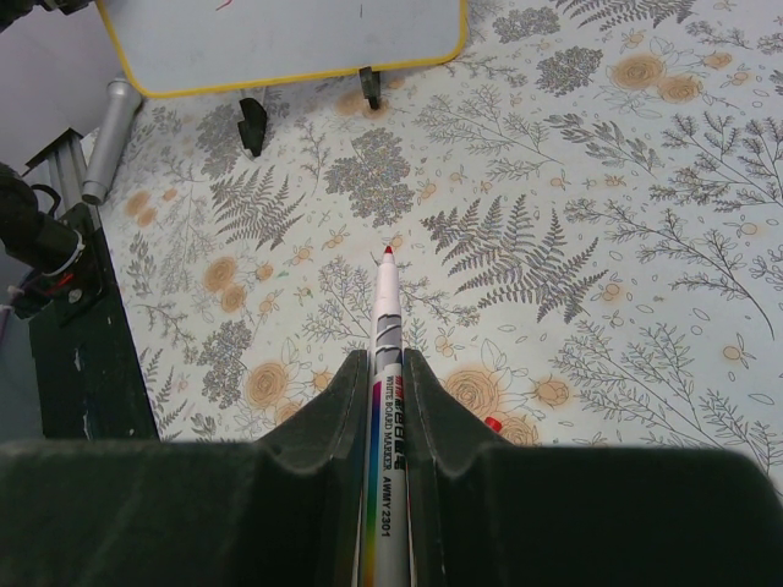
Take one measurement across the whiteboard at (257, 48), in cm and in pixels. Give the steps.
Real span ≈ 34.1 cm
Opposite edges: (116, 48), (460, 48)
Span in the image = 460 - 116 = 344 px
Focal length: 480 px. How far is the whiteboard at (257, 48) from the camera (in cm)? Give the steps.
Distance from the camera = focal length * real span / span in the image = 480 * 34.1 / 344 = 47.6 cm
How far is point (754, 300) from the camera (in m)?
0.292
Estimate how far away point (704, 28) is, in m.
0.401
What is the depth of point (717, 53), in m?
0.384
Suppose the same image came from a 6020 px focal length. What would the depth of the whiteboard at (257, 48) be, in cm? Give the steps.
Distance from the camera = focal length * real span / span in the image = 6020 * 34.1 / 344 = 596.8 cm
